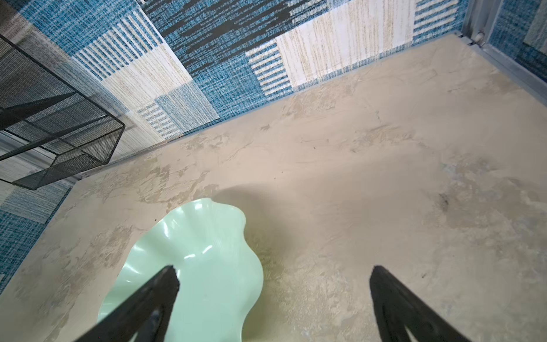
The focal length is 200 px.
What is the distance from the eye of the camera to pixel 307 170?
0.321m

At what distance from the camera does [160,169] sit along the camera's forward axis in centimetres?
50.6

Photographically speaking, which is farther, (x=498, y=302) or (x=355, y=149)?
(x=355, y=149)

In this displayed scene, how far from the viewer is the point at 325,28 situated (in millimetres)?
383

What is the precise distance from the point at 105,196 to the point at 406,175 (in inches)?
27.77

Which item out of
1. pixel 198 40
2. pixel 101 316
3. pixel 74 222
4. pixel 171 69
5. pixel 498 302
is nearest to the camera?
pixel 498 302

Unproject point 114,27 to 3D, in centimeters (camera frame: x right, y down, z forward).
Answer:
(-31.4, -26.6, 38.5)

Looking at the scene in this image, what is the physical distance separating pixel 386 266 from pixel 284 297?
12.0 centimetres

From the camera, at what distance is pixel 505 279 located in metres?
0.176

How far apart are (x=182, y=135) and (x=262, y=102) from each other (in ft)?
0.874

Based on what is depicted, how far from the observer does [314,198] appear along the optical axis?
0.291 m

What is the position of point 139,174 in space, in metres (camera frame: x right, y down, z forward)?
(-0.364, 0.009, 0.538)

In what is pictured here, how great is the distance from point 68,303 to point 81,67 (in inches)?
18.29

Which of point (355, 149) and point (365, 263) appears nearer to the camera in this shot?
point (365, 263)

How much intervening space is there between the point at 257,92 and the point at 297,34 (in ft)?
0.488

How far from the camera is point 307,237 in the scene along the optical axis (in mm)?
266

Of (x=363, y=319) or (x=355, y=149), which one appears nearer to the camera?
(x=363, y=319)

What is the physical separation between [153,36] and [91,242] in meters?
0.451

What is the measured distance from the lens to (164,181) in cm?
47.0

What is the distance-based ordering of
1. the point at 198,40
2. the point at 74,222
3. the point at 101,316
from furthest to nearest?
the point at 74,222 > the point at 198,40 > the point at 101,316

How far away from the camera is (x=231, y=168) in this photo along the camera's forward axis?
15.75 inches

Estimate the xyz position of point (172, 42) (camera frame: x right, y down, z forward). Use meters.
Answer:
(-0.209, -0.250, 0.407)

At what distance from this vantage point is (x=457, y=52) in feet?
1.070
